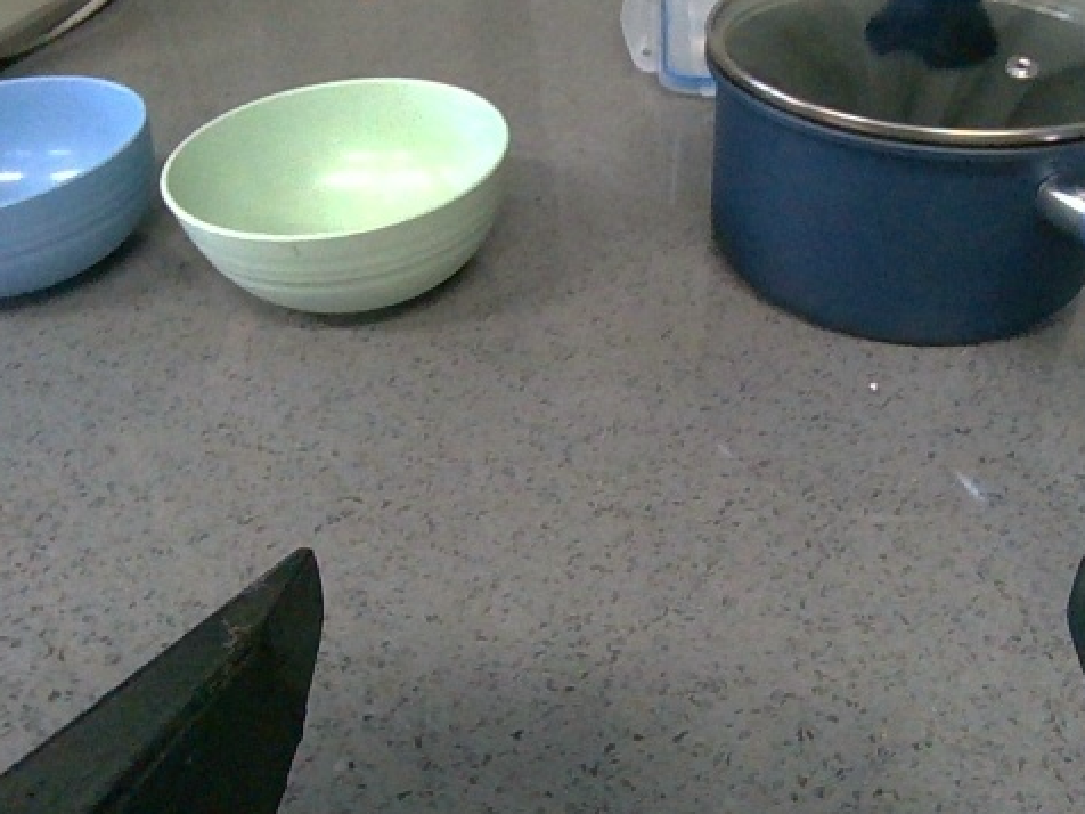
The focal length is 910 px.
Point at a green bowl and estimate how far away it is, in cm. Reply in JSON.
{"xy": [338, 199], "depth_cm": 40.5}
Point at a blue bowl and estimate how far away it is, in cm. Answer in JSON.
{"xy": [39, 201], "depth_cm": 32.9}
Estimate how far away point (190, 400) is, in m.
0.323
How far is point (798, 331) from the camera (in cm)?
34.2
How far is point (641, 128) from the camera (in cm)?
48.0
